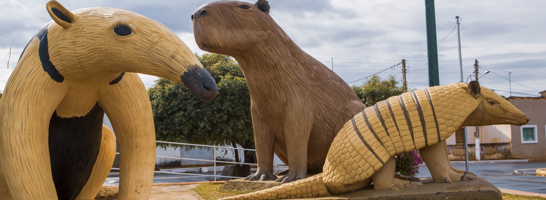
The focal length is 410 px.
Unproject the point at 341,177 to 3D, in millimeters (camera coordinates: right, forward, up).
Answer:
(662, 4025, -752)

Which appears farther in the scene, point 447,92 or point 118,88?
point 447,92

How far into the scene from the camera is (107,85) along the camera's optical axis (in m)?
2.43

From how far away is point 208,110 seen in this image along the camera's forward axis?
11.5 meters

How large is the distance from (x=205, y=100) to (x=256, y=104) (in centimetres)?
317

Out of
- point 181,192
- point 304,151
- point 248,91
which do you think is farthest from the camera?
point 248,91

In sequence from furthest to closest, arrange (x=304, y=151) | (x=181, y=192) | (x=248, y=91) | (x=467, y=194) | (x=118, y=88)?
(x=248, y=91) → (x=181, y=192) → (x=304, y=151) → (x=467, y=194) → (x=118, y=88)

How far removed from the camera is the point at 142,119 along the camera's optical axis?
2554mm

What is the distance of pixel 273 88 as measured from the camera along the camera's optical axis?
496 centimetres

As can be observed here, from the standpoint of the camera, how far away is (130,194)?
2.44 meters

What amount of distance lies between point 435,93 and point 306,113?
4.84 ft

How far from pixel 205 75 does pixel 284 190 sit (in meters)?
2.58

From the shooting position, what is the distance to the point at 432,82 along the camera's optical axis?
5238 mm

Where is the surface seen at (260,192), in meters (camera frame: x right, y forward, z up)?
(-0.14, 4.47, -1.00)

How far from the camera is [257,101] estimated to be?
5.19m

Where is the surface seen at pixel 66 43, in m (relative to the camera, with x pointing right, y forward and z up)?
(-1.10, 2.18, 0.30)

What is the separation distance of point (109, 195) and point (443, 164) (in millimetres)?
3390

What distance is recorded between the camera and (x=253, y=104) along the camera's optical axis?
5.37m

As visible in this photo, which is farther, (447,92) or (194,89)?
(447,92)

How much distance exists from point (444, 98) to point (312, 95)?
1608mm

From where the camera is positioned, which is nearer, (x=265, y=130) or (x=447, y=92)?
(x=447, y=92)

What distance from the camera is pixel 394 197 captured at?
388 centimetres

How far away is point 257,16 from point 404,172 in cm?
326
